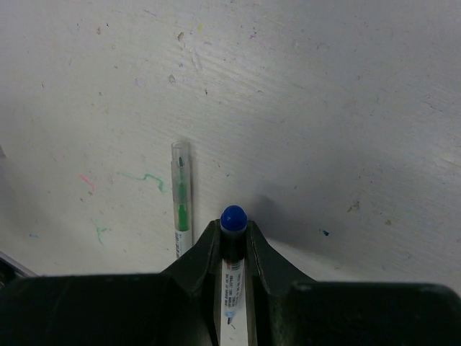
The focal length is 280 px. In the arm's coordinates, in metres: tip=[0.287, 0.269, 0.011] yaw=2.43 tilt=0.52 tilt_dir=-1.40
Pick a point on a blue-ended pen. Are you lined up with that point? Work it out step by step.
Blue-ended pen: pixel (233, 216)
Going straight down, the gripper lands at: (234, 211)
Offset right in the image ≈ 0.010 m
Offset up in the image ≈ 0.016 m
Image right, in the arm's axes = (cos(yaw), sin(yaw)) = (cos(2.43), sin(2.43)) = (-0.757, 0.653)
Image up, in the arm's axes = (-sin(yaw), cos(yaw)) = (-0.653, -0.757)
Move = offset right × image right + offset up × image up = 0.010 × (-0.757, 0.653) + 0.016 × (-0.653, -0.757) = (-0.018, -0.006) m
Target = tip + move = (0.287, 0.269) + (-0.018, -0.006) = (0.269, 0.263) m
Length of the move = √((-0.018)² + (-0.006)²) = 0.019 m
Lined up (within 0.02 m)? 0.019 < 0.02, so yes
